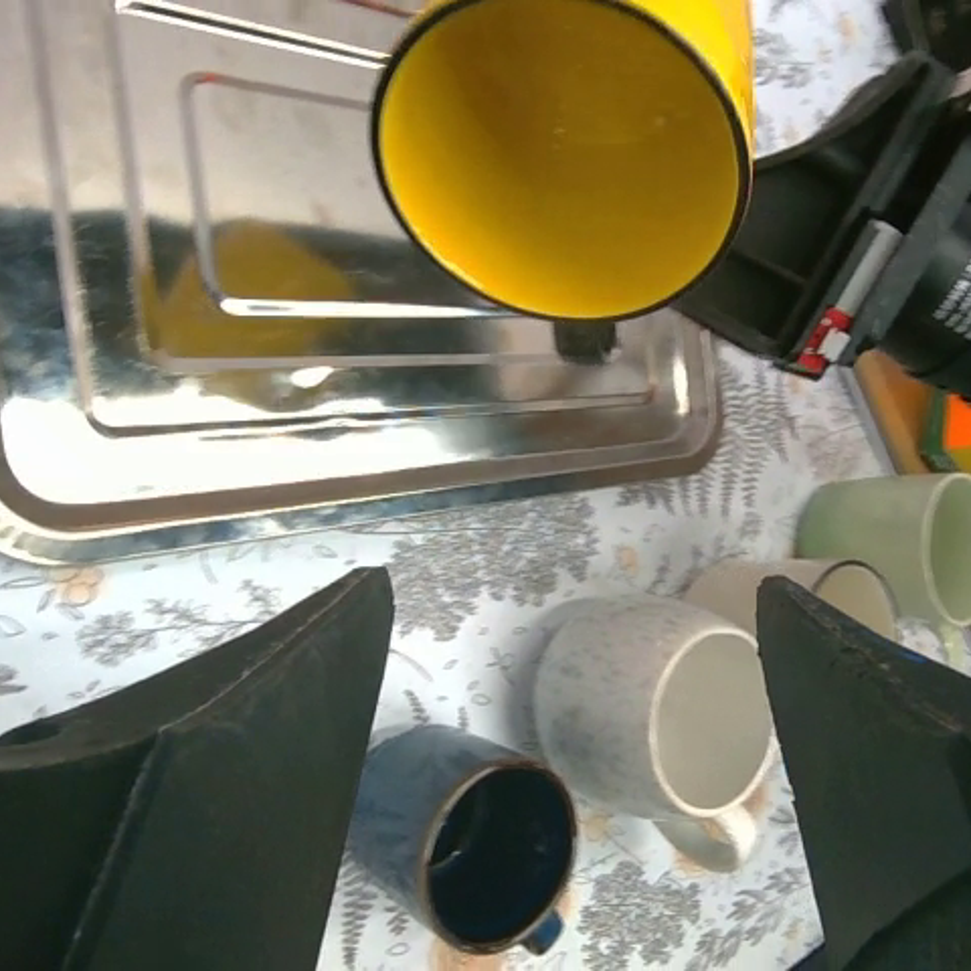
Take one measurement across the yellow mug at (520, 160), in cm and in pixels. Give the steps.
Actual span ≈ 8.5 cm
Endpoints: (377, 160), (751, 160)
Span in the image = 751 − 377 = 374 px
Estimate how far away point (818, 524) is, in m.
0.49
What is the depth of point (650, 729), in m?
0.30
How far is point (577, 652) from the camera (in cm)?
33.6
